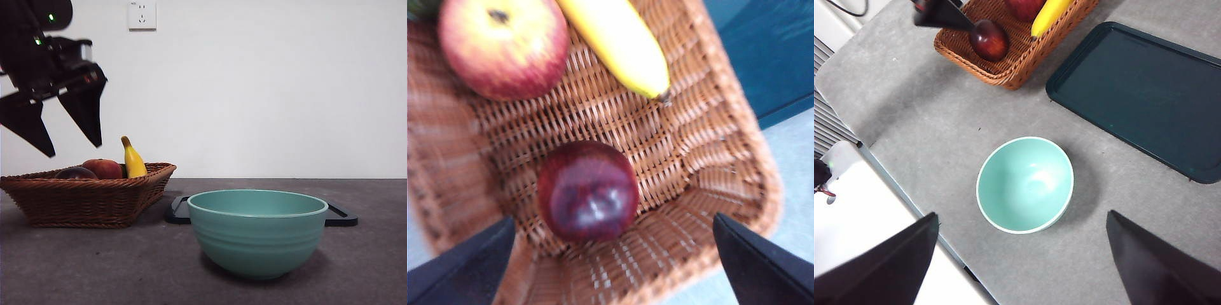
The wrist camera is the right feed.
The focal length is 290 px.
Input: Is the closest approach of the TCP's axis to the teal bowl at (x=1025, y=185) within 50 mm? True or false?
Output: false
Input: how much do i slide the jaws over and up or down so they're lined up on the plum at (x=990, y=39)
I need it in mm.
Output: left: 52 mm, up: 74 mm
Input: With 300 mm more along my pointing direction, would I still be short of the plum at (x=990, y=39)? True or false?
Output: true
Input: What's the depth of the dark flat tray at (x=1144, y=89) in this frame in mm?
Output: 398 mm
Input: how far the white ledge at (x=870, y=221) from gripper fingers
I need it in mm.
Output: 418 mm
